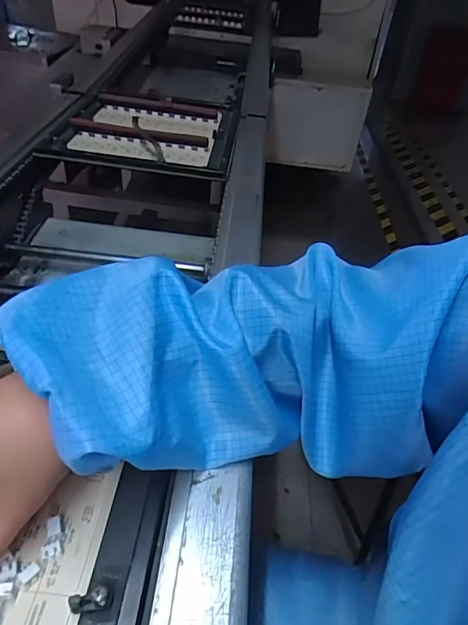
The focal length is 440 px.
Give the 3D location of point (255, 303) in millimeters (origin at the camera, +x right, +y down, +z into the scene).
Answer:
(14, -6, 283)

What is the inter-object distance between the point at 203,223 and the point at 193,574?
0.927m

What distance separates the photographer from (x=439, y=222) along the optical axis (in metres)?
1.977

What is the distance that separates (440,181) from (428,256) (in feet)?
7.090

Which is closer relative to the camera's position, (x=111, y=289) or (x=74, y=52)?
(x=111, y=289)

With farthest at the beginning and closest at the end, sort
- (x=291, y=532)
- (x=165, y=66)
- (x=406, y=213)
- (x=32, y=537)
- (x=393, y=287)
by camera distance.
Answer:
(x=406, y=213)
(x=165, y=66)
(x=291, y=532)
(x=393, y=287)
(x=32, y=537)

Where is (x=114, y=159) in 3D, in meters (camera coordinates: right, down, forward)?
(-0.164, -0.210, 0.604)

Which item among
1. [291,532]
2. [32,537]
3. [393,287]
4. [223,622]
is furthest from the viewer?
[291,532]

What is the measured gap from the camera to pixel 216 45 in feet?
5.106

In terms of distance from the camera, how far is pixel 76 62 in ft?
3.935

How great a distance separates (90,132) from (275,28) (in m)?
1.050

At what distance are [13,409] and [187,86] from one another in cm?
111.4

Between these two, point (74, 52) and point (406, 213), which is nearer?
point (74, 52)

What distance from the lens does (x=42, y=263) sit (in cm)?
59.1

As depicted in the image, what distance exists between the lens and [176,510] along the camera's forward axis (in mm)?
260

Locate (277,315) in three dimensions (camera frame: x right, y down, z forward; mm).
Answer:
(28, 2, 280)

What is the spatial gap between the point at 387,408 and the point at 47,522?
0.700 ft

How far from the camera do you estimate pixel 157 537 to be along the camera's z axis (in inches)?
10.06

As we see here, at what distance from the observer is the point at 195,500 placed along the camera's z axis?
0.867 feet

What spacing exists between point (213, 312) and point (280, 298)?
46mm

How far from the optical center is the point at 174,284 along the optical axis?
257 millimetres

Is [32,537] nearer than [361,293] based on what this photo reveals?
Yes

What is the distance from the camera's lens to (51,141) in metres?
0.623
